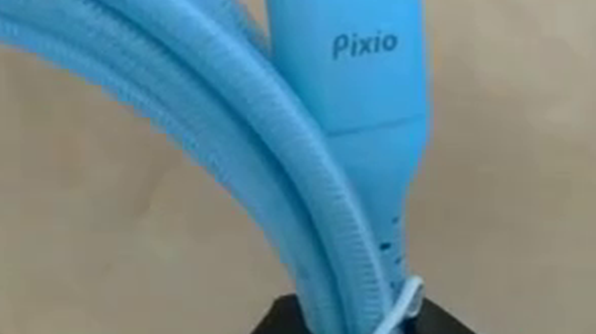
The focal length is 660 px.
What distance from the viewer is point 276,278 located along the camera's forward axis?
15.8 cm

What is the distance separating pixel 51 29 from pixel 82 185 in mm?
81

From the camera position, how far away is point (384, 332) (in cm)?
8.7

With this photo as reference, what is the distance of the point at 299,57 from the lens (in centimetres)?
8.9

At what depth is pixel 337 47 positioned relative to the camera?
0.09 meters

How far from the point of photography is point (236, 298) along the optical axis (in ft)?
0.52

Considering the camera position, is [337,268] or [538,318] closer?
[337,268]

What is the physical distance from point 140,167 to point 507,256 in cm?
8.9

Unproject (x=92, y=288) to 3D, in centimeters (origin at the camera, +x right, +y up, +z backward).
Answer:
(-5.2, -3.1, -16.1)

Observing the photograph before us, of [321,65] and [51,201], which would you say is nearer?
[321,65]

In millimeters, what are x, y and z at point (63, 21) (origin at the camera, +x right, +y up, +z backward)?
(-28, 18, -80)

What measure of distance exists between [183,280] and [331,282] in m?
0.08

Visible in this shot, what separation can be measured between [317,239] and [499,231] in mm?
80

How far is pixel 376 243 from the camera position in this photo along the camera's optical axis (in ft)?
0.29

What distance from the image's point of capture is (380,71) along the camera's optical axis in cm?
9.0

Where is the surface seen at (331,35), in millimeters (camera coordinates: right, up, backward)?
(4, 17, -88)

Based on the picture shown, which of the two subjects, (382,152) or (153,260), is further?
(153,260)

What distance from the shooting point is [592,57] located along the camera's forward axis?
0.14 m

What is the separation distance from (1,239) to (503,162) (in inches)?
4.81

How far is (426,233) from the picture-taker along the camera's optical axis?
0.15m
